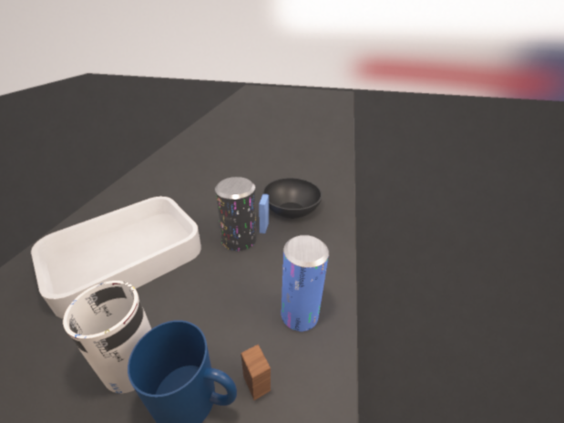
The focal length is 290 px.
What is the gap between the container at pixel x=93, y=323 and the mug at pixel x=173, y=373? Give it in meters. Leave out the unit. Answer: 0.014
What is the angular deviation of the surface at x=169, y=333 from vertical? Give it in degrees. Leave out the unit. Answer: 1
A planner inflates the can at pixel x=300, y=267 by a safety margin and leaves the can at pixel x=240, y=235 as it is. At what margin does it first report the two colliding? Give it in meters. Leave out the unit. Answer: 0.131
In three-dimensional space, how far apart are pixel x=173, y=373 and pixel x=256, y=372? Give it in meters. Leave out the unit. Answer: 0.116
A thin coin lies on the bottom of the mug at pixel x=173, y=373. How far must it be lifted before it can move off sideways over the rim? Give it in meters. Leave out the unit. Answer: 0.090
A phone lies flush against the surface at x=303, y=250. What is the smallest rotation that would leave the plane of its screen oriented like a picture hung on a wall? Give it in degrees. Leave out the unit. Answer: 90
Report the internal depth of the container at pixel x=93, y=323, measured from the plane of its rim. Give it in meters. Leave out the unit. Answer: 0.106
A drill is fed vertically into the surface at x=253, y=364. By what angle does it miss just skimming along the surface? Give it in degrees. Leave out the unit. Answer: 90
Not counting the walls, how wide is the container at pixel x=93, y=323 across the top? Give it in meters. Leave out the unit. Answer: 0.062
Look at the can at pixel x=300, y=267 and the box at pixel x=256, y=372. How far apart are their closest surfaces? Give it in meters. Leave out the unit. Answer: 0.065
